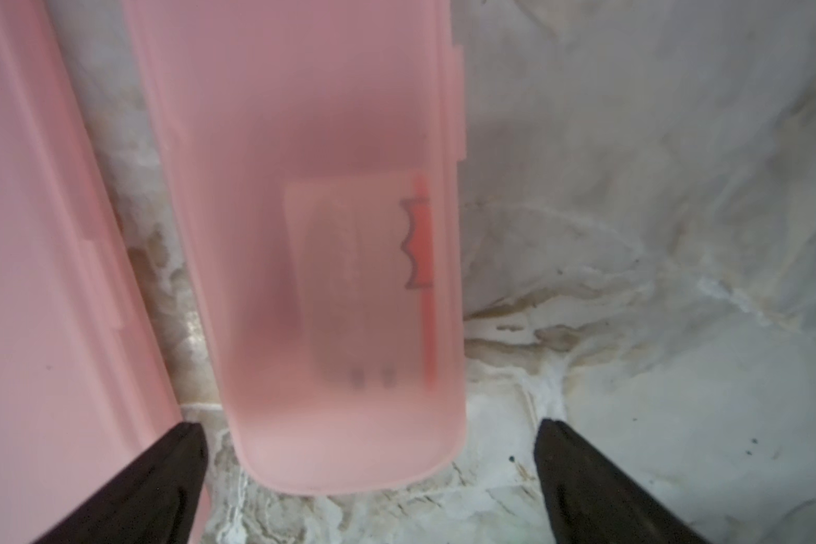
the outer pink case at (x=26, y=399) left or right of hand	Left
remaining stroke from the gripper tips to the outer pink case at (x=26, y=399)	2.2 cm
